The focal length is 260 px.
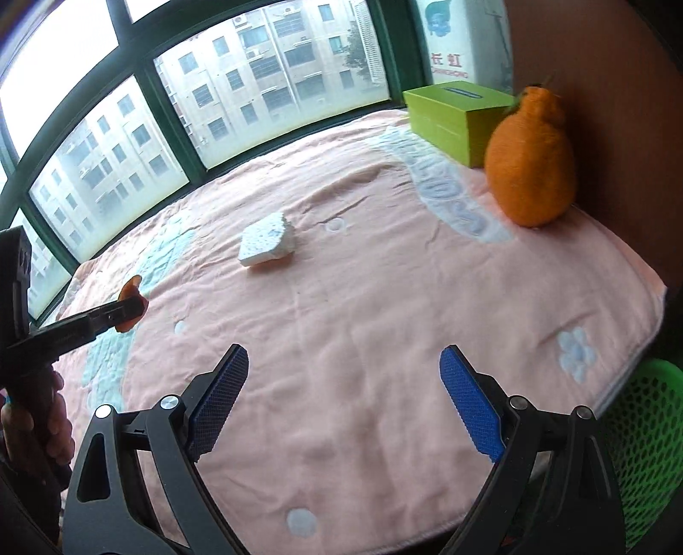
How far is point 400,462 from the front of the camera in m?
0.134

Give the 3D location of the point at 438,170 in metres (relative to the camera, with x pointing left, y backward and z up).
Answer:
(-0.134, -0.337, 0.150)

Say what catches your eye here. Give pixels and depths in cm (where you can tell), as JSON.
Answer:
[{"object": "towel", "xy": [363, 299], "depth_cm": 23.1}, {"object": "green mesh basket", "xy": [645, 448]}, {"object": "stem", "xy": [547, 82]}, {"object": "green tissue box", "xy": [453, 120], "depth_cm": 29.8}]

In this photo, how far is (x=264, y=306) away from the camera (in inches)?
10.13

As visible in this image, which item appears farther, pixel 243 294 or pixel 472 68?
pixel 472 68

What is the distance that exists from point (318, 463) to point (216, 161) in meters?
0.716

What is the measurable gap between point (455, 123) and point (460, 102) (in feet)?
0.131

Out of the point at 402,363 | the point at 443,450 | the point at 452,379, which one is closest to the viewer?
the point at 452,379

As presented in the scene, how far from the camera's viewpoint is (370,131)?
51.0 cm

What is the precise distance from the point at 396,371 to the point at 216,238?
0.337 metres

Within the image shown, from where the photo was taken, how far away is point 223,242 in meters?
0.365

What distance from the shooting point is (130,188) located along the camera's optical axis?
53.6 cm

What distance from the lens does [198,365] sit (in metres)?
0.228

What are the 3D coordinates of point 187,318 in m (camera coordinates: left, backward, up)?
(0.192, -0.279, -0.052)

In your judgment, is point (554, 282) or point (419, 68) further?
point (419, 68)

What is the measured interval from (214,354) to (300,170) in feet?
1.165

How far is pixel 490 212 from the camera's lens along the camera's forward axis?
259 millimetres

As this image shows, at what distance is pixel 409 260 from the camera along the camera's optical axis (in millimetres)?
246
